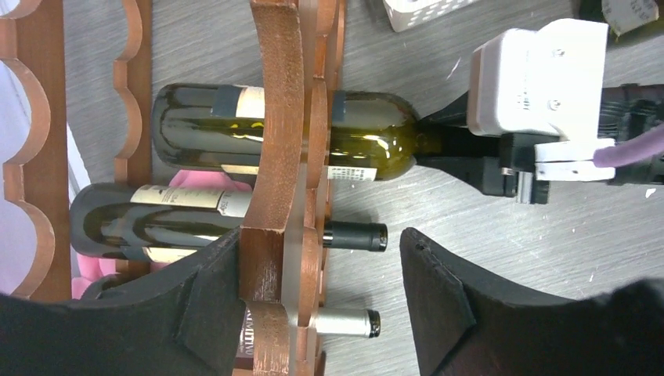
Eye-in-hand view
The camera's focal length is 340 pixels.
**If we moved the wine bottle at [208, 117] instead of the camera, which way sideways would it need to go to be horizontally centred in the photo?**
Right

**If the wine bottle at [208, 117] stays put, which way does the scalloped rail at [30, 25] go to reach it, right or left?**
Right

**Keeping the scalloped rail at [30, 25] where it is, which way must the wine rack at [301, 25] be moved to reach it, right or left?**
Left

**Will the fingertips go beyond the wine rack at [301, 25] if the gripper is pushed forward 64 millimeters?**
Yes

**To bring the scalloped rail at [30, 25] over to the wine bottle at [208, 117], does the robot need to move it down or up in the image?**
Down

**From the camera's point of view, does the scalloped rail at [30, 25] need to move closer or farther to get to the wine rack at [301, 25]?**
Closer

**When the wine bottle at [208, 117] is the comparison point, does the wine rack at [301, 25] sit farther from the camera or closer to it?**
Closer

